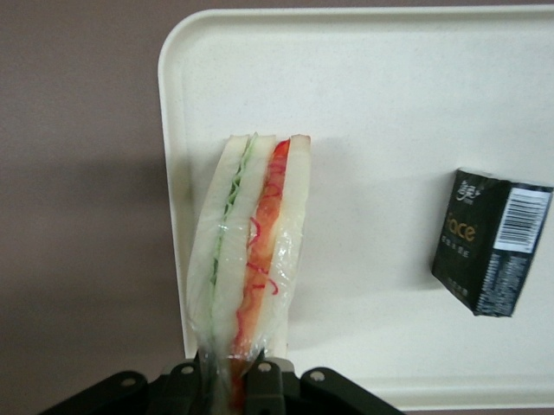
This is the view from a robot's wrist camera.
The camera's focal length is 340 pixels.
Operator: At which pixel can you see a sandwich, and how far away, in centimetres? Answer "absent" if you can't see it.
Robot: <251, 259>, 13.0 cm
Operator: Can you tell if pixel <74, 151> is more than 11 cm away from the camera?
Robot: Yes
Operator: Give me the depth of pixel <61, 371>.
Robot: 25.2 cm.
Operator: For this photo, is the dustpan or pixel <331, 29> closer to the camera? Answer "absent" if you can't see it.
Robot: absent
